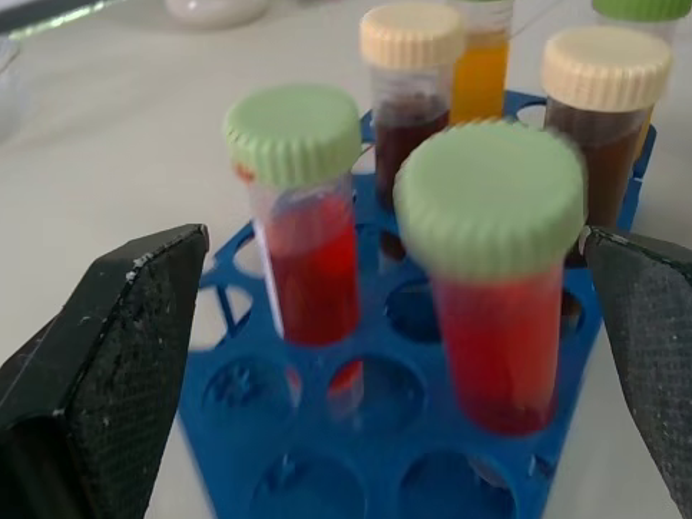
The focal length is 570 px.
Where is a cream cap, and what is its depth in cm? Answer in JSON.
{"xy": [596, 68], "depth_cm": 15.7}
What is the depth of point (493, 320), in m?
0.117
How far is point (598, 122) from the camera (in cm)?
16.6
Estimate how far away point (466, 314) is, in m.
0.119
